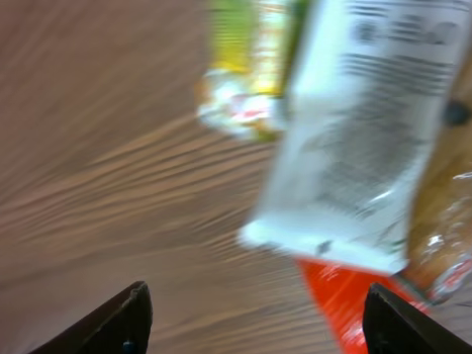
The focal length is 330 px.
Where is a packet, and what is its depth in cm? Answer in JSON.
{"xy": [383, 49], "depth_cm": 10.8}
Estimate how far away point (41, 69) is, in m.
0.225
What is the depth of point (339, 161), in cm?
12.9
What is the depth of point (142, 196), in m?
0.250
